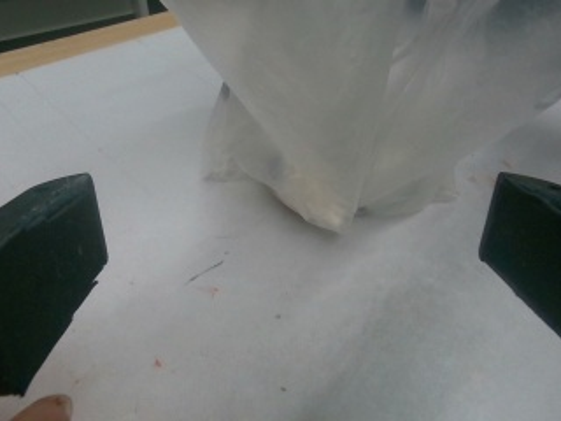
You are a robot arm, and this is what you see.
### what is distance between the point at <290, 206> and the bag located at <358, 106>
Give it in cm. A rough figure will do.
8 cm

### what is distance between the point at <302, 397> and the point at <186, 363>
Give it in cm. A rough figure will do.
5 cm

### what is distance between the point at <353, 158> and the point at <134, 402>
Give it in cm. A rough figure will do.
15 cm

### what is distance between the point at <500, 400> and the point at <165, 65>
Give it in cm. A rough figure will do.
35 cm

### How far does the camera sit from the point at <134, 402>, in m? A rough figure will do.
0.16 m

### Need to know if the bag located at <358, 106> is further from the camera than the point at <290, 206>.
no

